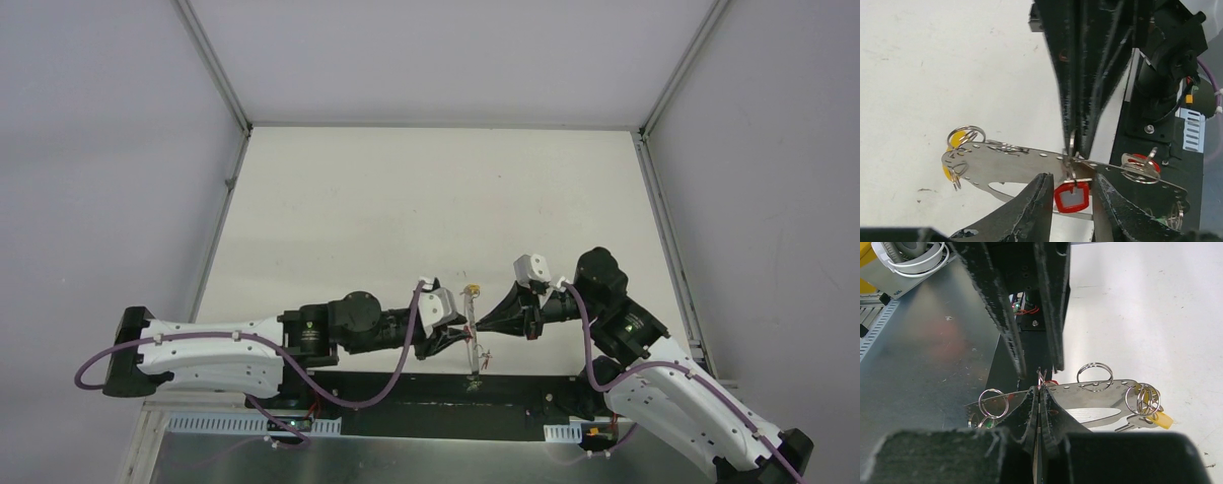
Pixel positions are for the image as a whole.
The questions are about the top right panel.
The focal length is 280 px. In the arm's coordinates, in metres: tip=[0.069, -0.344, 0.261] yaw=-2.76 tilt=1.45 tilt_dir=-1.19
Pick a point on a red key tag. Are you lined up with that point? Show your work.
Red key tag: pixel (1072, 199)
Where the gripper would land if lowered vertically: (1070, 194)
Gap right in the image: about 0.001 m
Gap up in the image: about -0.001 m
Image right, in the arm's axes = (cos(yaw), sin(yaw)) = (cos(-2.76), sin(-2.76)) = (-0.928, -0.372)
Image up, in the arm's axes = (-sin(yaw), cos(yaw)) = (0.372, -0.928)
Move = gap right * image right + gap up * image up = 0.001 * (-0.928, -0.372) + (-0.001) * (0.372, -0.928) = (-0.001, 0.001) m
New position = tip + move = (0.069, -0.344) + (-0.001, 0.001) = (0.068, -0.343) m
Length of the move = sqrt((-0.001)^2 + 0.001^2) = 0.001 m
Lined up (within 0.02 m)? 0.001 < 0.02, so yes
